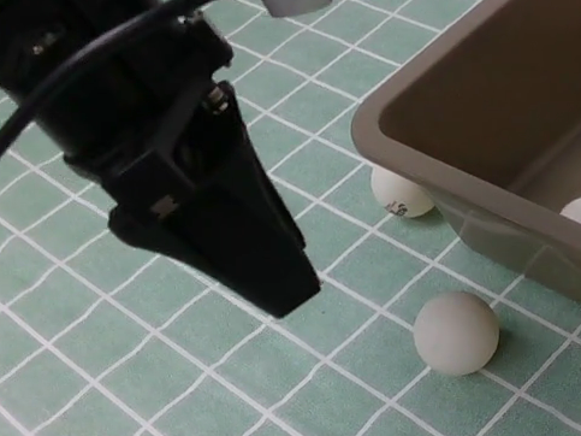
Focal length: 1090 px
Is the spot at pixel (156, 243) nearer to the point the photo was taken from than the spot at pixel (149, 280)? (yes/no)
yes
dist the spot at pixel (149, 280) to the spot at pixel (420, 254)?
Roughly 15.7 cm in a straight line.
Depth of the spot at pixel (439, 152) minus depth of the spot at pixel (71, 35)?
It's 20.0 cm farther away.
the spot at pixel (405, 342) further than 23 cm from cam
(yes/no)
yes
If I'm looking through this camera, how far away is the spot at pixel (420, 254)?
Somewhere near 58.8 cm.
Estimate depth: the spot at pixel (303, 354).
Its depth is about 56.1 cm.
